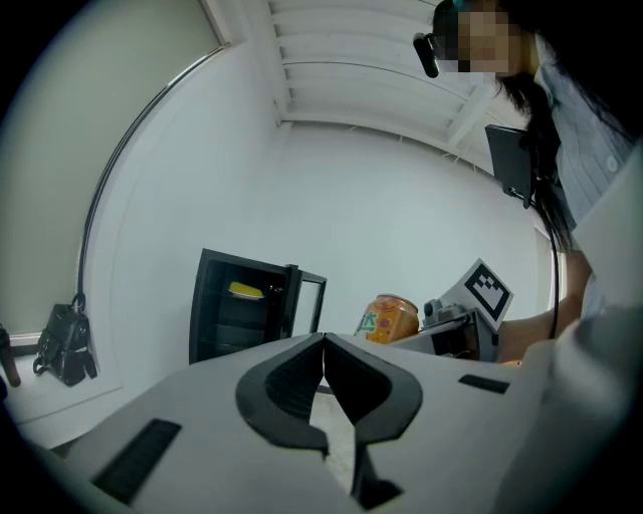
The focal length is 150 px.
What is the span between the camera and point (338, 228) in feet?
4.215

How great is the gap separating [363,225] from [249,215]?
3.419ft

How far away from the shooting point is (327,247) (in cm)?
126.4

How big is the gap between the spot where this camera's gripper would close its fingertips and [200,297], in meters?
0.604

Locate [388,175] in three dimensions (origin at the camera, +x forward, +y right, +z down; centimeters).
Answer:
(135.6, 66.7, -83.3)

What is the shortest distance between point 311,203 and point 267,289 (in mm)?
908

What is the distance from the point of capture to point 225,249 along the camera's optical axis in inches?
43.18

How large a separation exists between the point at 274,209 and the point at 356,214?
738 mm

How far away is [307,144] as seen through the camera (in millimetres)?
1440

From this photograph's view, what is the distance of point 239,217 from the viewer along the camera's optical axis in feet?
4.126

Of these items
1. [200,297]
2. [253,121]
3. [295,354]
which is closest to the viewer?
[295,354]

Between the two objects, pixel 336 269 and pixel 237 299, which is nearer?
pixel 237 299

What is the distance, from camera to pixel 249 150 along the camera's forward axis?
3.641 ft

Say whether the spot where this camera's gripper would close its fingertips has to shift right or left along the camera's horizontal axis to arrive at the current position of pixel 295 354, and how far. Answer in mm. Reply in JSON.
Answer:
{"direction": "left", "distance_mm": 23}

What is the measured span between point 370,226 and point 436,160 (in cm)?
131.6

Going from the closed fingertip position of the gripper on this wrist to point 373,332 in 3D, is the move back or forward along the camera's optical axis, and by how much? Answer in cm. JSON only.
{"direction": "forward", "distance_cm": 3.2}

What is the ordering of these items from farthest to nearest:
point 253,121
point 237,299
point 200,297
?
1. point 253,121
2. point 237,299
3. point 200,297

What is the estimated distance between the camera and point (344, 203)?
1317 mm

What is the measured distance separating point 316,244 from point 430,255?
1.047 m

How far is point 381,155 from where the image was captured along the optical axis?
139.9 cm

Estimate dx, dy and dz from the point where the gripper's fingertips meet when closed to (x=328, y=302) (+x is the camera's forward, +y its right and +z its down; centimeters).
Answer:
(108.9, 3.8, 31.6)

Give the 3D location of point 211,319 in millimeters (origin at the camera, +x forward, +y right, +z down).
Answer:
(627, -552, 312)

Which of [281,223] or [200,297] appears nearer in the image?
[200,297]

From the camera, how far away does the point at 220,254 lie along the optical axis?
52.2cm

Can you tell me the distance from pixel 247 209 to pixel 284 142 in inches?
35.43

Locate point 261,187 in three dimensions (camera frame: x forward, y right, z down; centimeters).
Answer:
(135.4, -59.4, -68.9)

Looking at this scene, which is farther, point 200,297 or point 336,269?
point 336,269
